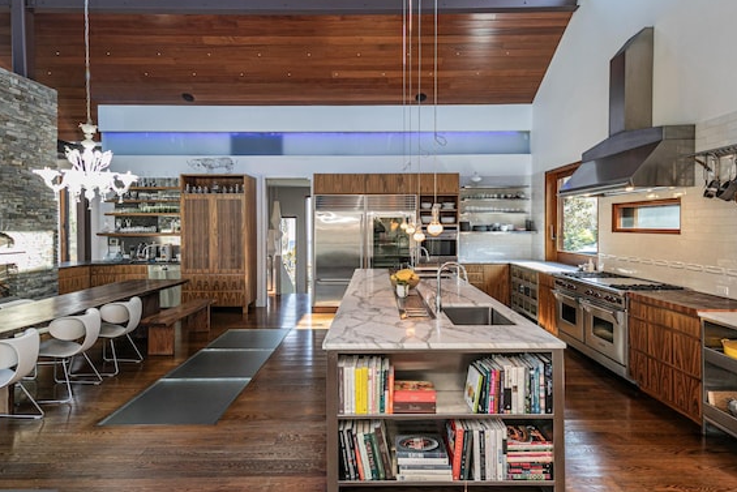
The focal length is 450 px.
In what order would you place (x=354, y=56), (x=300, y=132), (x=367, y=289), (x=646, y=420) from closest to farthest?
(x=646, y=420) → (x=367, y=289) → (x=354, y=56) → (x=300, y=132)

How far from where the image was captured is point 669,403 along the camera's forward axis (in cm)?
343

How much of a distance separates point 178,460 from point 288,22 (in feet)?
17.9

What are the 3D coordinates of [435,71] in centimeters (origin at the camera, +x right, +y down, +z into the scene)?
(99, -260, 665)

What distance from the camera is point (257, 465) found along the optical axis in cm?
287

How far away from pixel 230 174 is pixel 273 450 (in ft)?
18.5

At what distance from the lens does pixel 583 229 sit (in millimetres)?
6410

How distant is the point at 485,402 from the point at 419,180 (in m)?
5.48

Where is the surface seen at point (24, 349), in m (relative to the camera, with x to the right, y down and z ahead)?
(-2.43, 0.73, 3.29)

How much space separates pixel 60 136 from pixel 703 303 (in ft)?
34.2

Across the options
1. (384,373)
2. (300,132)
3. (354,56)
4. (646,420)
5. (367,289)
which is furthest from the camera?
(300,132)

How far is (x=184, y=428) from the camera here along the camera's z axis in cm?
338

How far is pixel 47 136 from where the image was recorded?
614 cm

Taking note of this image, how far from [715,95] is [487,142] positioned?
4.70m

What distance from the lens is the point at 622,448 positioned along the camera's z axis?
2.98 meters

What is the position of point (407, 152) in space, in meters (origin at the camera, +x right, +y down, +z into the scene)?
(0.73, -1.73, 8.26)

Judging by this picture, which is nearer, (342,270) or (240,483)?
(240,483)

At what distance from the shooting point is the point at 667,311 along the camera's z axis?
3.43 meters

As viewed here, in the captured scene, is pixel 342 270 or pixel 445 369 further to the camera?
pixel 342 270

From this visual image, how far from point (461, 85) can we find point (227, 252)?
4862 mm

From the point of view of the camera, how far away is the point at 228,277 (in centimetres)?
779

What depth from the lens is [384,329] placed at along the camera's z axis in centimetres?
264

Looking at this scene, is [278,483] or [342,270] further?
[342,270]
